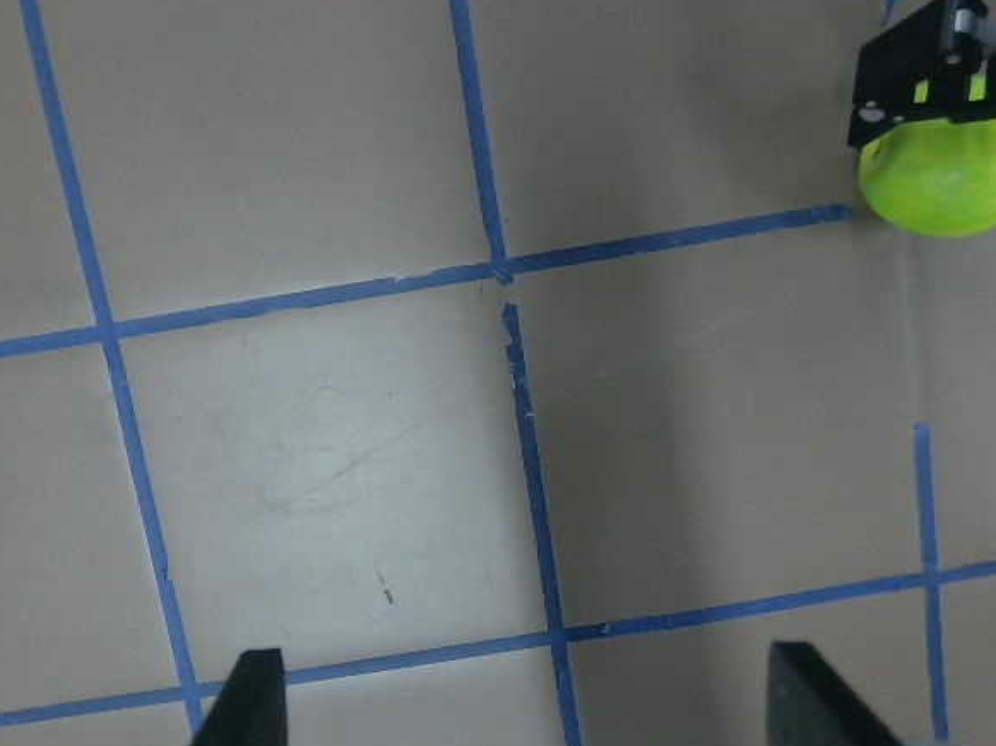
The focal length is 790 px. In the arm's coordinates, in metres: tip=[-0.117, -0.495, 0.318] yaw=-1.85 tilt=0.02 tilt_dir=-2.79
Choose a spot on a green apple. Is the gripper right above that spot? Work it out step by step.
Green apple: at (931, 173)
Where the gripper would land: (479, 404)
Offset right in the image ≈ 0.231 m
Offset up in the image ≈ 0.126 m
Image right, in the arm's axes = (cos(yaw), sin(yaw)) = (cos(-1.85), sin(-1.85)) = (-0.276, -0.961)
Image up, in the arm's axes = (-sin(yaw), cos(yaw)) = (0.961, -0.276)
Move = offset right × image right + offset up × image up = 0.231 × (-0.276, -0.961) + 0.126 × (0.961, -0.276) = (0.057, -0.257) m
Goal = tip + move = (-0.117, -0.495) + (0.057, -0.257) = (-0.060, -0.752) m
Distance to move = √(0.057² + (-0.257)²) = 0.263 m
Lined up (within 0.02 m)? 0.263 ≥ 0.02, so no
